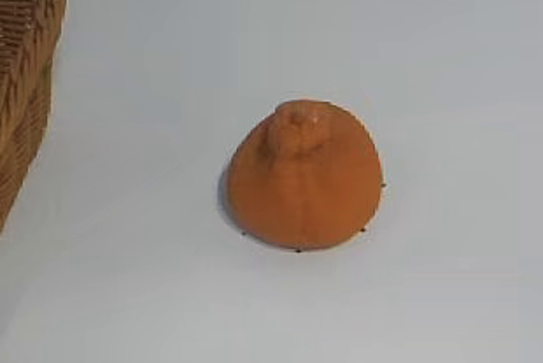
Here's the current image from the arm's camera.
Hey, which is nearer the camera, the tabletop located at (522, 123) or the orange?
the orange

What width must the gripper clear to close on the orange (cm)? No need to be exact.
8 cm

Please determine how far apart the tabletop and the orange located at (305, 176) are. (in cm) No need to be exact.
15 cm

